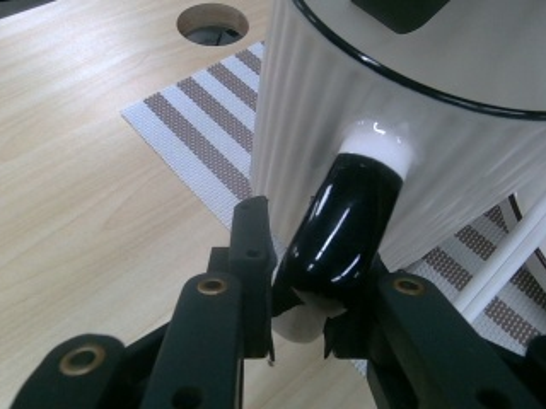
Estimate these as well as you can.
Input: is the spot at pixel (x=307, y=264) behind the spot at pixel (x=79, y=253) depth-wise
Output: No.
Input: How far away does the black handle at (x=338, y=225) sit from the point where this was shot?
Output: Maybe 6.3 cm.
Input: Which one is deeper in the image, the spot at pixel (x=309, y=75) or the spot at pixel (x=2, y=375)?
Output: The spot at pixel (x=2, y=375) is deeper.
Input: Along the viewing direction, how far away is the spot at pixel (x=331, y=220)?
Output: It's 6.4 cm away.
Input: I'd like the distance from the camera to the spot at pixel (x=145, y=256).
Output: It's roughly 16.0 cm from the lens.
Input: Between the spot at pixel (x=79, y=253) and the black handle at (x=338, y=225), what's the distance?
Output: 13.5 cm
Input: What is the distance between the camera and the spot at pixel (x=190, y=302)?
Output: It's roughly 6.6 cm from the lens.
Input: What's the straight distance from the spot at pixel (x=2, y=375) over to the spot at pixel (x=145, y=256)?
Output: The distance is about 6.7 cm.
